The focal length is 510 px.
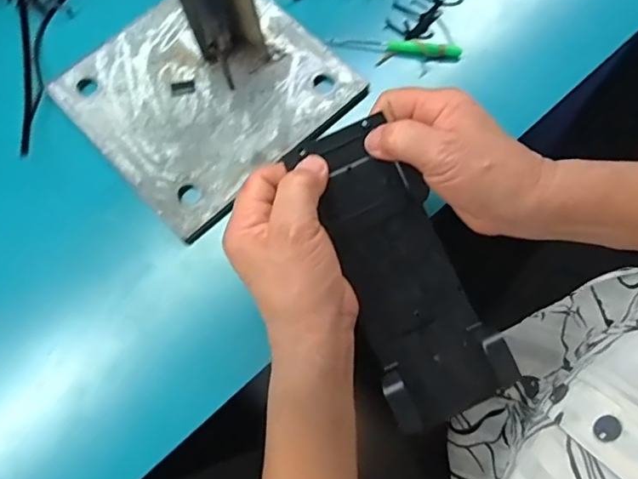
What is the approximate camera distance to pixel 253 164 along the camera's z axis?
408mm

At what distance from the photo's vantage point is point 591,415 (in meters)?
0.247

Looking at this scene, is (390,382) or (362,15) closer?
(390,382)

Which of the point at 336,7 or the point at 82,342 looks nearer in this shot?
the point at 82,342

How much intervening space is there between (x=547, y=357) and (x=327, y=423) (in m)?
0.197

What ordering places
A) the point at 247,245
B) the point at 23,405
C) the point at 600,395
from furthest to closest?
the point at 23,405 > the point at 247,245 > the point at 600,395

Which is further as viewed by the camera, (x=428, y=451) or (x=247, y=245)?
(x=428, y=451)

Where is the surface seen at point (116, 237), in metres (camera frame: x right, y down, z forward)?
(-0.157, -0.002, 0.412)

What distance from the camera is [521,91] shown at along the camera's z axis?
17.89 inches

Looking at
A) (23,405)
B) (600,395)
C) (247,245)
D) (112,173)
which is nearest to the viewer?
(600,395)

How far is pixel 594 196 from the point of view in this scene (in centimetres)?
29.1

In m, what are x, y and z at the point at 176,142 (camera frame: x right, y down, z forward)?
(-0.114, -0.079, 0.419)

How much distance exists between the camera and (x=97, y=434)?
0.353 meters

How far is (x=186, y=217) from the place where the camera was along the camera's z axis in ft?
1.302

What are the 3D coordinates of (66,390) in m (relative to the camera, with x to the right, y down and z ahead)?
(-0.174, 0.104, 0.370)

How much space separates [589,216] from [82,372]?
353 millimetres

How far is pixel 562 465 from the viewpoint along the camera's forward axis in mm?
245

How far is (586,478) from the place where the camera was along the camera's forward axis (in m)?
0.231

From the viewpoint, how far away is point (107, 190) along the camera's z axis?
0.428 metres

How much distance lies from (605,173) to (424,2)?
0.803ft

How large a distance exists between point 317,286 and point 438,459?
0.209 m

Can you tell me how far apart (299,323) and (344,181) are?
0.096 m

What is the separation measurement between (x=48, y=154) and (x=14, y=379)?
0.188 metres
